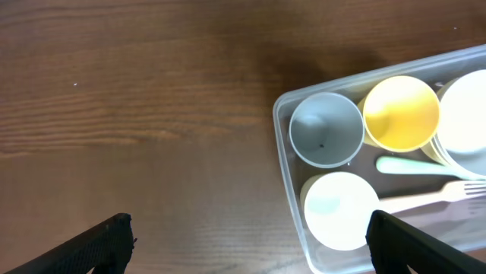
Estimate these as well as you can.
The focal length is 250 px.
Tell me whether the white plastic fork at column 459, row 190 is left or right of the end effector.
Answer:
right
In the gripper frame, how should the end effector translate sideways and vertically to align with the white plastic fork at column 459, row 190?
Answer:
right by 0.282 meters and down by 0.131 meters
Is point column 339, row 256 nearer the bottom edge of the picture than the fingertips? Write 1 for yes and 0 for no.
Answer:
1
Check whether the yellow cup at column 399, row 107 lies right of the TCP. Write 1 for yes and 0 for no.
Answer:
1
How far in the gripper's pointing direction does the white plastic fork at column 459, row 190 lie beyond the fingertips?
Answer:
~0.187 meters
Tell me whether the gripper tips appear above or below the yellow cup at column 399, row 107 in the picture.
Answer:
below
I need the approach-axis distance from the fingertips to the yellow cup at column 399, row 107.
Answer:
~0.190 meters
